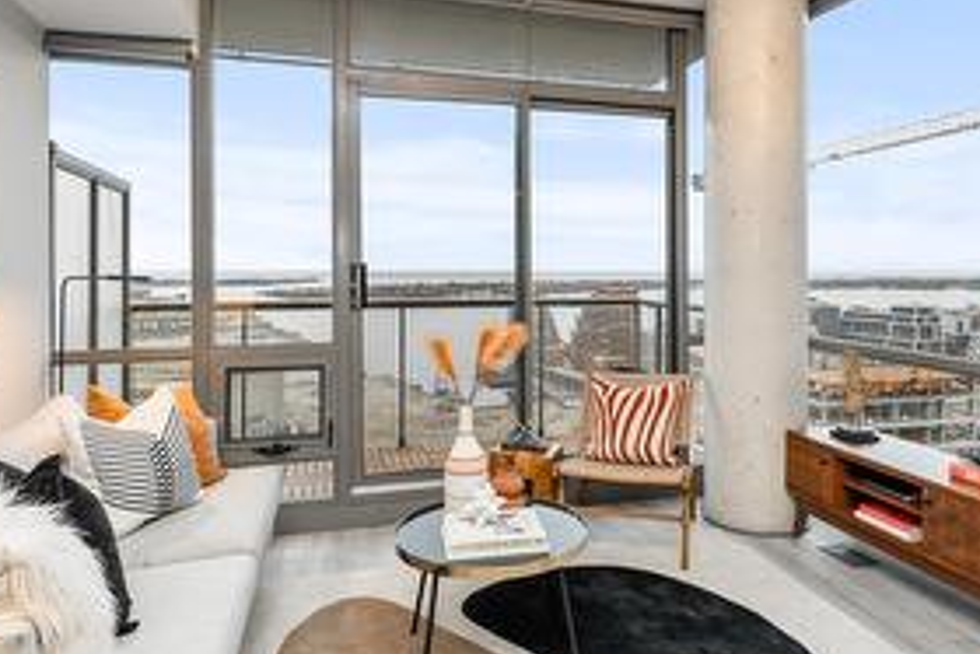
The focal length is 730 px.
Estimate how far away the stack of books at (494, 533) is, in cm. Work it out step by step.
Opposite edges: (440, 536), (546, 530)
Physical size ~ 33.7 cm
Size in pixels = sqrt((546 - 440)**2 + (536 - 530)**2) = 106 px
Distance from the camera = focal length * physical size / size in pixels = 730 * 33.7 / 106 = 232.1 cm
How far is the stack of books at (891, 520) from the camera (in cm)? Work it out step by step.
Opposite edges: (856, 507), (921, 537)
Physical size ~ 29.6 cm
Size in pixels = sqrt((921 - 856)**2 + (537 - 507)**2) = 72 px
Distance from the camera = focal length * physical size / size in pixels = 730 * 29.6 / 72 = 300.1 cm
